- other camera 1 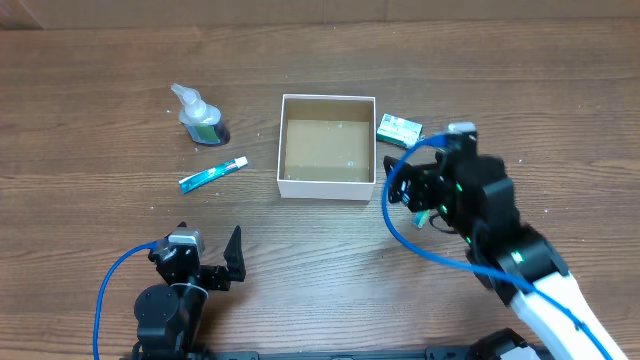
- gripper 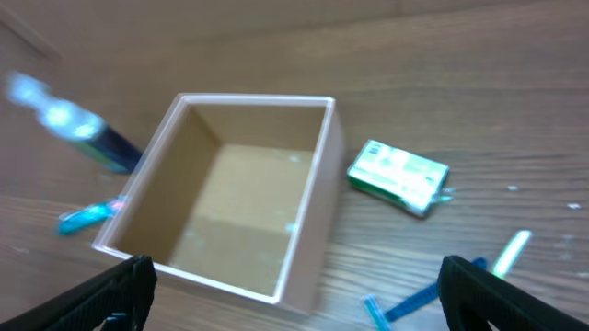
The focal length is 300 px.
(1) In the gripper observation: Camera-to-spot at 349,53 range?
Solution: That's 466 mm.
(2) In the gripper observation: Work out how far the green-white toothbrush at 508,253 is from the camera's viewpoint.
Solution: 269 mm from the camera.
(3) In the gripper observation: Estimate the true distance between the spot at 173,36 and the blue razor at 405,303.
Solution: Around 632 mm, point to point.
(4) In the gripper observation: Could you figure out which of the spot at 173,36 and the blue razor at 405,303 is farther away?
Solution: It's the spot at 173,36.
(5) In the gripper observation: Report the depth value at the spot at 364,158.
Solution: Close to 328 mm.
